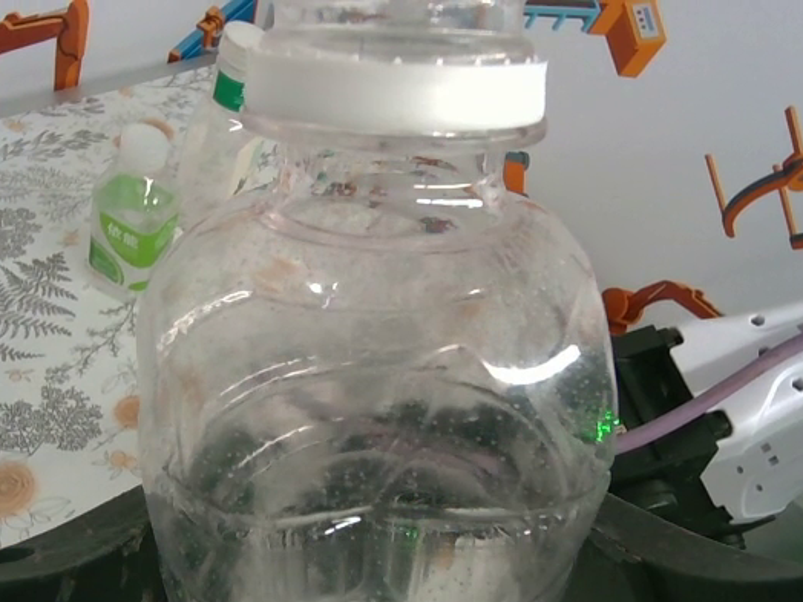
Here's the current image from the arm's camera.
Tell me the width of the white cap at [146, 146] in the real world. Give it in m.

The width across the white cap at [146, 146] works out to 0.033 m.

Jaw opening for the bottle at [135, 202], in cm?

A gripper closing on the bottle at [135, 202] needs an opening of about 6.2 cm.

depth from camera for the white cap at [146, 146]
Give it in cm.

The white cap at [146, 146] lies at roughly 42.8 cm from the camera.

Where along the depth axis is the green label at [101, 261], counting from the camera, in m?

The distance between the lens and the green label at [101, 261] is 0.500 m.

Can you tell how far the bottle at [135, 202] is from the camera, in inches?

The bottle at [135, 202] has a depth from the camera of 17.8 in.

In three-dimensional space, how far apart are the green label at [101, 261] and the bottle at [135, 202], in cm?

The distance of the green label at [101, 261] from the bottle at [135, 202] is about 7.6 cm.

